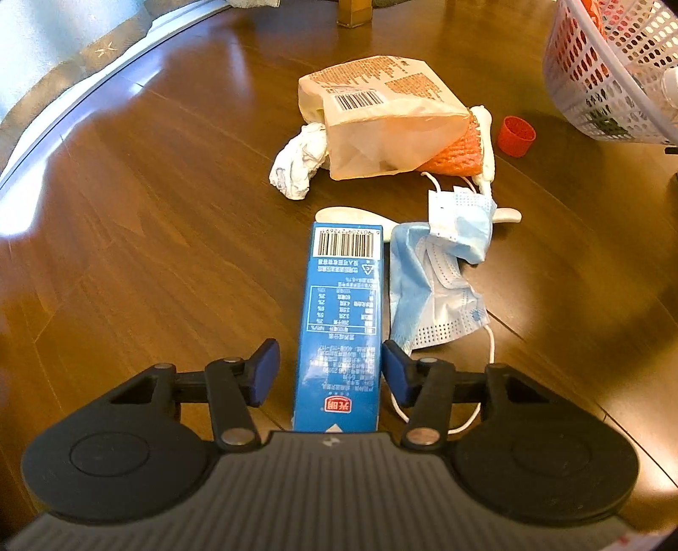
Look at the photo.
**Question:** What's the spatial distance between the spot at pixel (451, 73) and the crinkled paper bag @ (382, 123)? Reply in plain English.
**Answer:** About 25.2 centimetres, straight-line.

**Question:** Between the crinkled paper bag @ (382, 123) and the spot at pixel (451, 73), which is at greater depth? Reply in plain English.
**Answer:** The spot at pixel (451, 73), it's more distant.

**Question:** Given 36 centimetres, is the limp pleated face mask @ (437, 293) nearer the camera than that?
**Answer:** yes

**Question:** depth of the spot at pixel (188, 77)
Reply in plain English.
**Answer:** Somewhere near 34.1 centimetres.

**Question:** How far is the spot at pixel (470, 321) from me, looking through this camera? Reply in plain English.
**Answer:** Close to 16.8 centimetres.

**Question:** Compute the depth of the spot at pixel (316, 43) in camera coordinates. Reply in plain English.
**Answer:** 35.8 centimetres or so.

